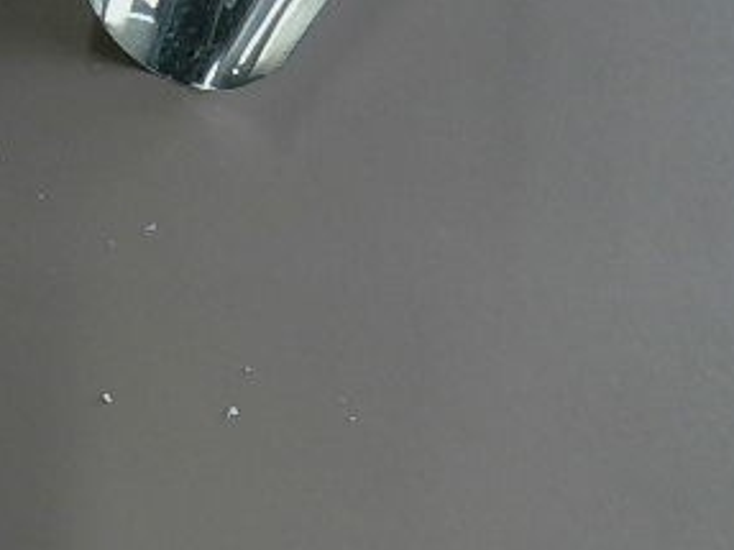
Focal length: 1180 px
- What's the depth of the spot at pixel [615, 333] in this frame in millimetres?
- Close to 377 millimetres.
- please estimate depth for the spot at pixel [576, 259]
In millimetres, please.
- Estimated at 377 millimetres.
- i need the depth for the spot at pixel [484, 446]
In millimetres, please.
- About 371 millimetres.
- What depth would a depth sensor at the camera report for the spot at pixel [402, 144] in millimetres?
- About 375 millimetres.
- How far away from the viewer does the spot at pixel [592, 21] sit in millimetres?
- The depth is 381 millimetres.
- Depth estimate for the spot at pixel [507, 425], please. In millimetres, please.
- It's roughly 372 millimetres from the lens.
